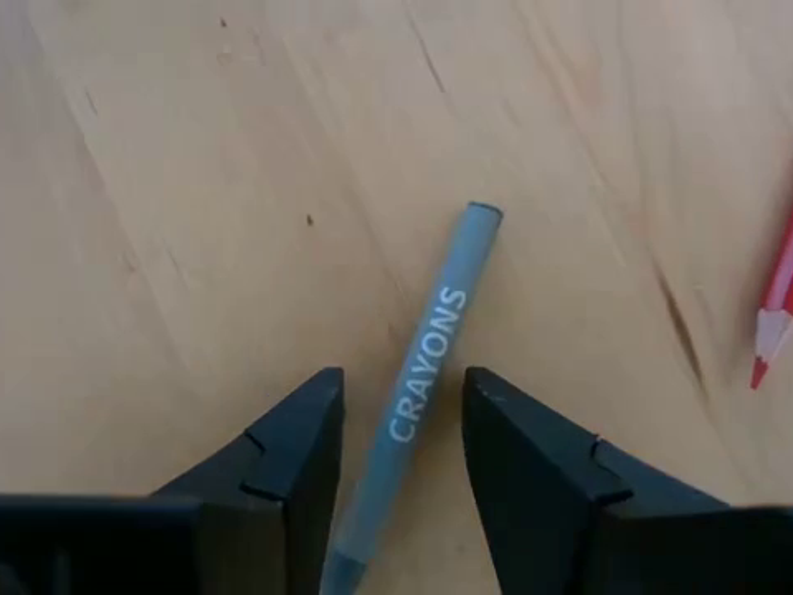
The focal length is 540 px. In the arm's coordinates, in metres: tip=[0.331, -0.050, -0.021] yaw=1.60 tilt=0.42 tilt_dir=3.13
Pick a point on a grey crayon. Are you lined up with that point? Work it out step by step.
Grey crayon: at (430, 362)
Going straight down, the gripper lands at: (402, 397)
Offset right in the picture ≈ 0.004 m
Offset up in the picture ≈ 0.007 m
Picture right, in the arm's axes = (cos(yaw), sin(yaw)) = (cos(1.60), sin(1.60)) = (-0.029, 1.000)
Picture up, in the arm's axes = (-sin(yaw), cos(yaw)) = (-1.000, -0.029)
Move = offset right · picture right + offset up · picture up = 0.004 · (-0.029, 1.000) + 0.007 · (-1.000, -0.029) = (-0.007, 0.004) m
Target = tip + move = (0.331, -0.050) + (-0.007, 0.004) = (0.324, -0.046) m
Length of the move = √((-0.007)² + 0.004²) = 0.008 m
Lined up (within 0.02 m)? 0.008 < 0.02, so yes
